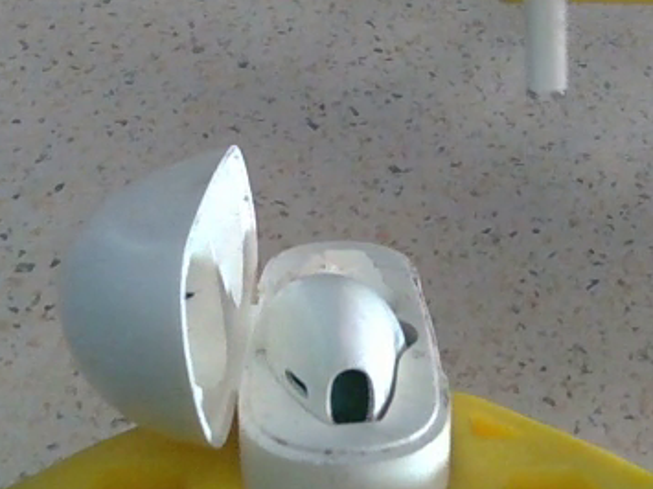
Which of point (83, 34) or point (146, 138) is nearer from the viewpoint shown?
point (146, 138)

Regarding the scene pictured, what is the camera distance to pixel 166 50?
248mm

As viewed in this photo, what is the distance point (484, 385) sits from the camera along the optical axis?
7.39 inches

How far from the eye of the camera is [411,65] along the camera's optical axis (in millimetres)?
258

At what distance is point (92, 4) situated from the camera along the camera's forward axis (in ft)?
0.85

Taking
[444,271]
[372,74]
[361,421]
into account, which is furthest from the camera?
[372,74]

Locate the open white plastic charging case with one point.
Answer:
(355, 469)

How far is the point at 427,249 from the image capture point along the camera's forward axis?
0.691 ft

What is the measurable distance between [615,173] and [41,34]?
8.03 inches

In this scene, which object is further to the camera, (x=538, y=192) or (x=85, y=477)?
(x=538, y=192)

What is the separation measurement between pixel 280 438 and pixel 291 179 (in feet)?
0.53

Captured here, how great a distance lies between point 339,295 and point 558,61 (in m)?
0.06

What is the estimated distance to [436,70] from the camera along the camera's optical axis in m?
0.26

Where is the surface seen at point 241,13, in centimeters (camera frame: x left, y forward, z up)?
(3.2, 26.5, 8.8)

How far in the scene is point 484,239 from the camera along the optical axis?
0.705 feet

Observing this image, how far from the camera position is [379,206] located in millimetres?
218

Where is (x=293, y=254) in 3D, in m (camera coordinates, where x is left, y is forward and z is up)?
(0.004, 0.089, -0.001)

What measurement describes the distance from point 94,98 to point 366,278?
0.17m

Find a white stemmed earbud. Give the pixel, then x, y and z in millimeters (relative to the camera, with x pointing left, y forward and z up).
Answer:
(539,28), at (-32, 105, 33)
